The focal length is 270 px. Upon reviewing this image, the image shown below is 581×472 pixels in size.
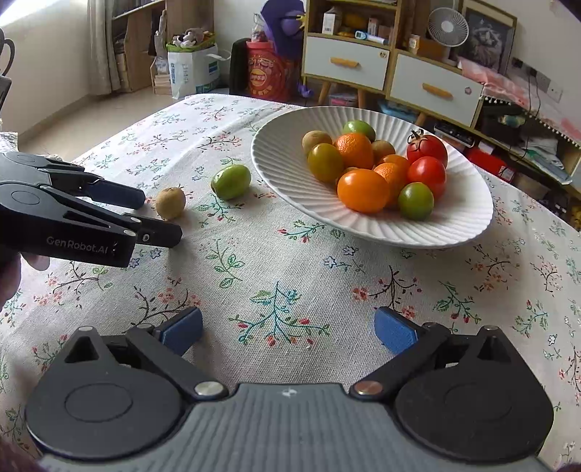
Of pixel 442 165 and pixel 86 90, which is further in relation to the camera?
pixel 86 90

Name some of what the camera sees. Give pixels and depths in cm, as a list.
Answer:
- brown fruit (170, 203): 19.3 cm
- bowl (291, 182): 18.6 cm
- green fruit (231, 182): 20.9 cm

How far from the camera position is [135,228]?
140mm

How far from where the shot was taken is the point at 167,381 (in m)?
0.06

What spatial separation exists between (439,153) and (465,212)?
0.06 meters

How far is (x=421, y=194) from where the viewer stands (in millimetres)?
171

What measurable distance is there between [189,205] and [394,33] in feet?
3.46

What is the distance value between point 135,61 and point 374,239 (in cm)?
225.6

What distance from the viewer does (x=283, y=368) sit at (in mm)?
133

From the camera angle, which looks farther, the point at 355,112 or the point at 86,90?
the point at 86,90

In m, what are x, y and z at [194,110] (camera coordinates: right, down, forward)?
(-0.146, -0.213, 0.368)

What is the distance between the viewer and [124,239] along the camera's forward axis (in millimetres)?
119

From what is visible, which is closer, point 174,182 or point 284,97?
point 174,182

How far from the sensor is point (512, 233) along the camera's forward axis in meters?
0.22

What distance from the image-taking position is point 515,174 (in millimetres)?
823

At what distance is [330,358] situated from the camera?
5.41 inches

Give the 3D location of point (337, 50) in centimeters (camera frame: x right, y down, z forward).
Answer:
(20.2, -79.6, 87.4)

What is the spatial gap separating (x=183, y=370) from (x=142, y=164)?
0.27 metres
